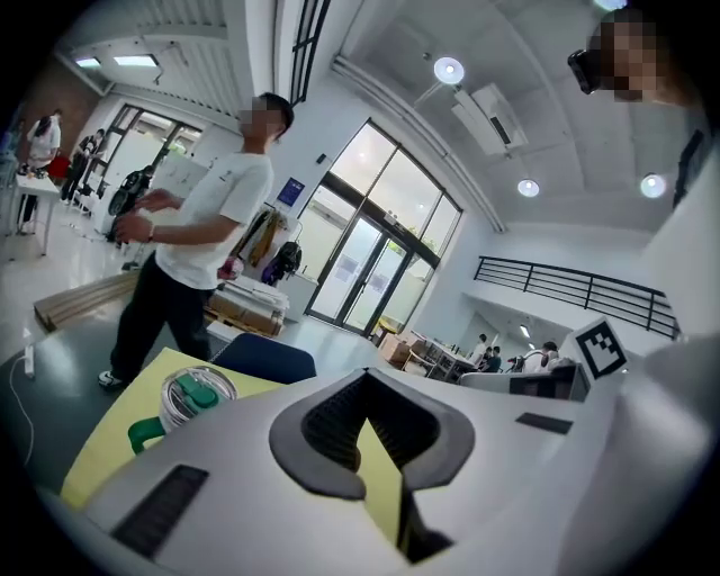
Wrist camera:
Find how much deeper the surface at 387,195 is than the surface at 303,369 in this image. I'd say 2.95 m.
Find how much deeper the surface at 294,217 is than the surface at 243,303 in this image. I'd say 0.83 m.
Find how much deeper the surface at 461,340 is than the surface at 403,177 in this image. I'd say 1.36 m.
Estimate how far from the lens the surface at 495,315 is. Looks like 4.66 m.
In three-dimensional space, how far apart are the surface at 294,217 and the surface at 495,315? ~6.15 m
